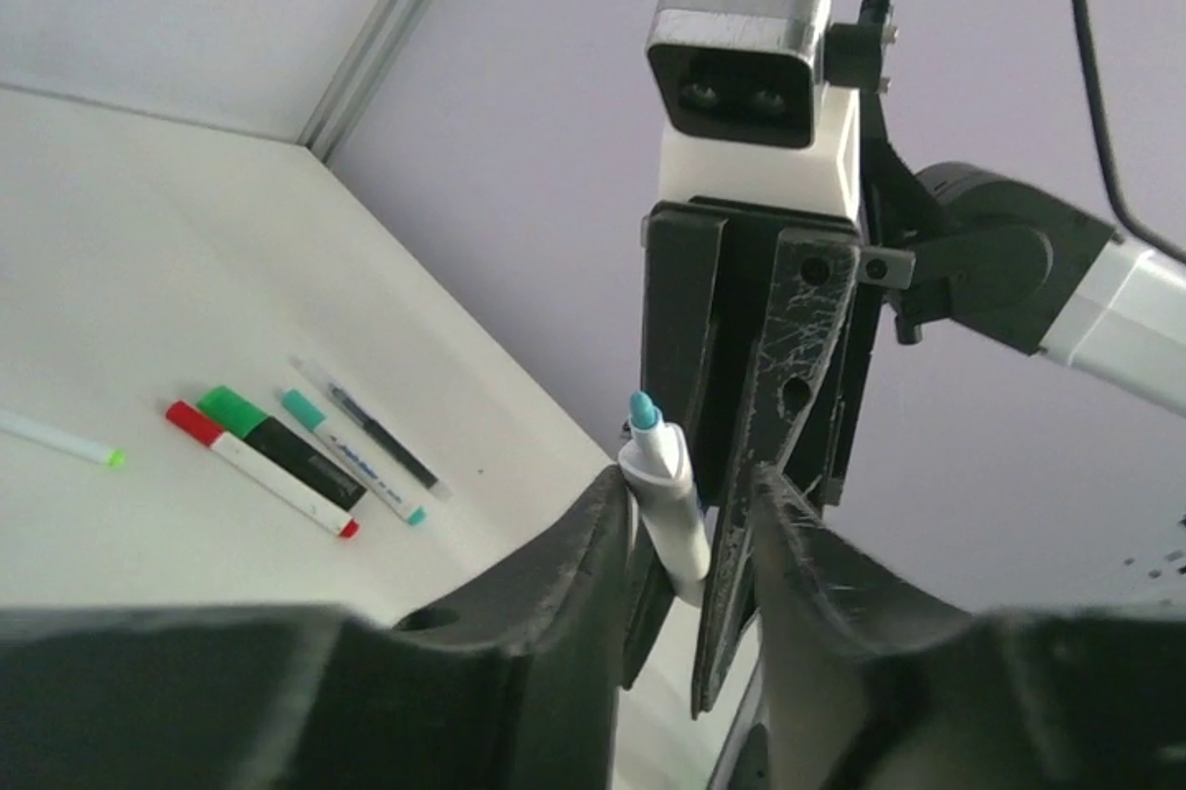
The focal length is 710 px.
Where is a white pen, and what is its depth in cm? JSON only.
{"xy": [653, 456], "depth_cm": 13.0}
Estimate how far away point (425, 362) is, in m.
0.613
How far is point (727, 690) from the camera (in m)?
0.575
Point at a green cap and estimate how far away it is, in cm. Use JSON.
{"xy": [221, 404], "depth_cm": 41.3}
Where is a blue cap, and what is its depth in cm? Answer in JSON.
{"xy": [300, 407], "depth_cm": 46.6}
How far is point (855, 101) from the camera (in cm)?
19.3
